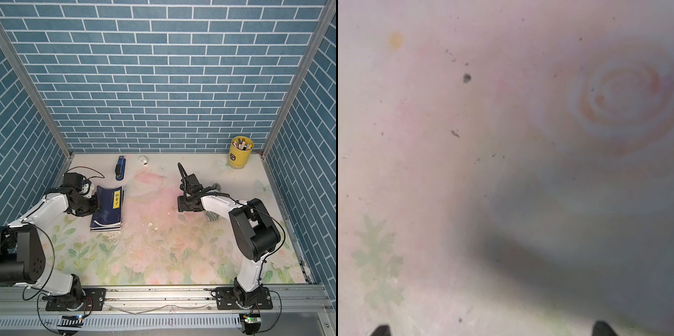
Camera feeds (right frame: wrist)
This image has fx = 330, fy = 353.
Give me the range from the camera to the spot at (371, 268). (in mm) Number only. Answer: 134
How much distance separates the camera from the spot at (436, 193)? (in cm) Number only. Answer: 12.9
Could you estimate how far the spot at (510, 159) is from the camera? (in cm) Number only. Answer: 12.5
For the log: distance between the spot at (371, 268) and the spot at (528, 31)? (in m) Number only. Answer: 0.107
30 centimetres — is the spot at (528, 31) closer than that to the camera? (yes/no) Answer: yes
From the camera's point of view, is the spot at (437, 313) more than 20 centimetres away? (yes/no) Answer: no
